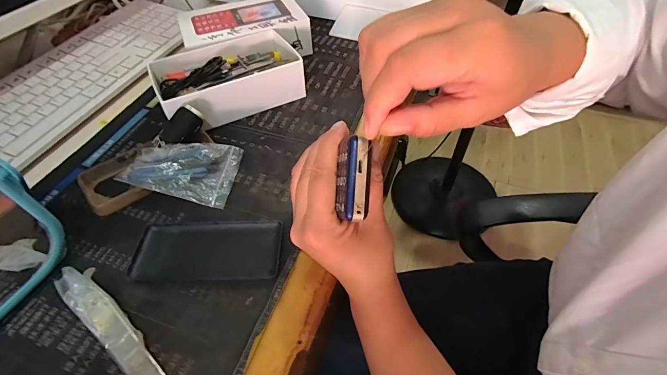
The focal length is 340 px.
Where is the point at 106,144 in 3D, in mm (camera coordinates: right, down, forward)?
(-267, -51, 404)

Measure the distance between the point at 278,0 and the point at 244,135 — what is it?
0.820 ft

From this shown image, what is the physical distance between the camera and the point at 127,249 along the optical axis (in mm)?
312

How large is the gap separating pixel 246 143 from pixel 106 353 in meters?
0.23

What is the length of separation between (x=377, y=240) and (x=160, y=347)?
0.595ft

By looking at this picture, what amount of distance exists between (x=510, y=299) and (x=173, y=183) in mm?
381

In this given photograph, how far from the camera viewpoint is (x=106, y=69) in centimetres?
47.2

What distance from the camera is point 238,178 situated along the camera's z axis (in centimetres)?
36.3

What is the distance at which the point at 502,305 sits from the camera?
383mm

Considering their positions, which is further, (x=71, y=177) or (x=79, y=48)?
(x=79, y=48)

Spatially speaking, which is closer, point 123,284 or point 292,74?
point 123,284

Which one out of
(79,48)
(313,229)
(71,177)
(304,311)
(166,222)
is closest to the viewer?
(313,229)

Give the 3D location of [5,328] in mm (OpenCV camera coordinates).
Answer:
(-257, 111, 270)

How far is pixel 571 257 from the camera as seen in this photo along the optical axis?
0.880 feet

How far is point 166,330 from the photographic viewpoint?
0.872 feet

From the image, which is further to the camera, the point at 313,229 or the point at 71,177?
the point at 71,177

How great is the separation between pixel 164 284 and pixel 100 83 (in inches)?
12.68

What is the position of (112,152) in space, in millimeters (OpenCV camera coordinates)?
(-255, -40, 396)

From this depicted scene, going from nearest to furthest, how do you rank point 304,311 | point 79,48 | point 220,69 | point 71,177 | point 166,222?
point 304,311 < point 166,222 < point 71,177 < point 220,69 < point 79,48

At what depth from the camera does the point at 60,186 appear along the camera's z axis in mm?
366

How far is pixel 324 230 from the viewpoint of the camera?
0.774ft

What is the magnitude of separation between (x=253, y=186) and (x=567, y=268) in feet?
0.95

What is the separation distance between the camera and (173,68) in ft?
1.43
